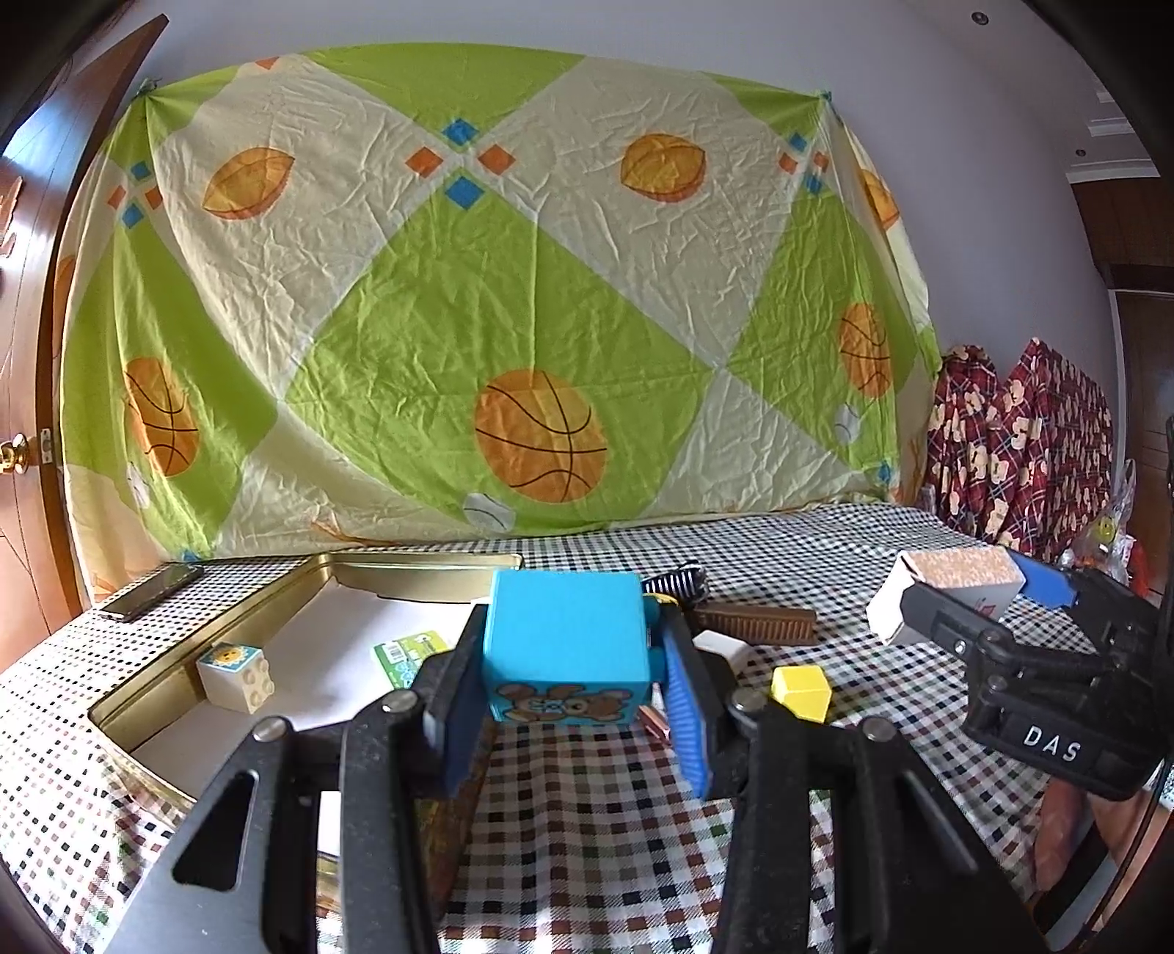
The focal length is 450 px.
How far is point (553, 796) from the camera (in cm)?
16.7
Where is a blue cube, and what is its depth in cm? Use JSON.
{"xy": [564, 637], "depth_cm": 9.9}
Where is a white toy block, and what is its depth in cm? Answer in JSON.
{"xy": [234, 674], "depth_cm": 18.8}
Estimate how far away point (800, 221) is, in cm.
53.5
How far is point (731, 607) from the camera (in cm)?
30.8
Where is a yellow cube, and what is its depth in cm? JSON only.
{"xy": [797, 687], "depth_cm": 19.6}
